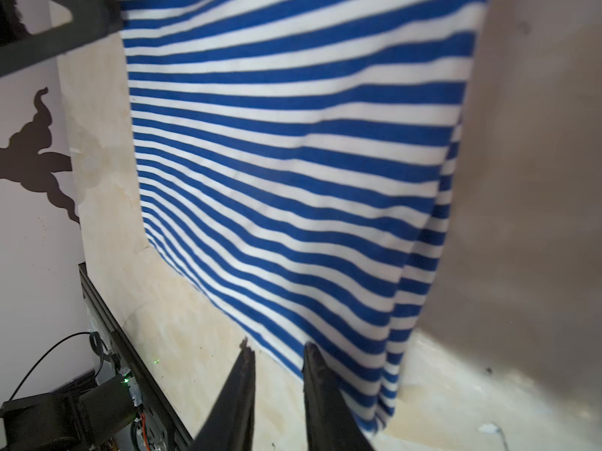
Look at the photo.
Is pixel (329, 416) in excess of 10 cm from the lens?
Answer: No.
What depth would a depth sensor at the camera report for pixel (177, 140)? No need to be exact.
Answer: 15 cm.
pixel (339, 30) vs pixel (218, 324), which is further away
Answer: Pixel (218, 324).
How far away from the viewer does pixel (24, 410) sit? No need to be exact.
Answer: 26 cm.
